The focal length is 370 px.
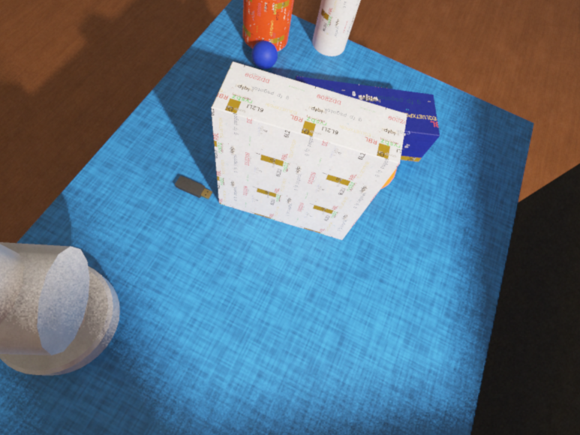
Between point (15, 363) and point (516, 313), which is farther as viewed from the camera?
point (516, 313)

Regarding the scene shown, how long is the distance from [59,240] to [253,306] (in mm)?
256

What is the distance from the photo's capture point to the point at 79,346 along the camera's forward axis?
15.05 inches

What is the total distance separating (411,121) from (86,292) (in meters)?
0.458

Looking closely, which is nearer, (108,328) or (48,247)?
(48,247)

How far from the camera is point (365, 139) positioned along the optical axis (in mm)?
338

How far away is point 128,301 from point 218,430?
0.179 meters

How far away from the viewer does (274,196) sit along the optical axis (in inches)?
17.67

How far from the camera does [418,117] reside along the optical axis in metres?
0.530

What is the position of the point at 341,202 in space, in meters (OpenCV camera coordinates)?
(0.059, -0.017, 0.421)

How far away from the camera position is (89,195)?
0.487 metres

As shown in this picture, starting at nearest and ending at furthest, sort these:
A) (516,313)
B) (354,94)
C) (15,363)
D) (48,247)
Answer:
(48,247) < (15,363) < (354,94) < (516,313)

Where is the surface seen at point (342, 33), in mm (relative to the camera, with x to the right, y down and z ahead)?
(88, -307, 614)

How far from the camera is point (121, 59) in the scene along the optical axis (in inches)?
57.28

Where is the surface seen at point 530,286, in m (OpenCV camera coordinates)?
(0.434, 0.124, 0.666)

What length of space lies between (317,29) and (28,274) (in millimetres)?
561

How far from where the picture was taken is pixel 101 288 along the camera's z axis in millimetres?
409

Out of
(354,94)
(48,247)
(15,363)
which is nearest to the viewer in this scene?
(48,247)

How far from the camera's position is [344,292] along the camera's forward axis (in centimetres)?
48.1

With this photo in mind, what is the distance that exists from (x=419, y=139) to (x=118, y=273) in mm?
444

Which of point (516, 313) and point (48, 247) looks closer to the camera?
point (48, 247)

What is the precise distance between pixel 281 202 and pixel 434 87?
39.7 centimetres

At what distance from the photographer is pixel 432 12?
184.3 centimetres
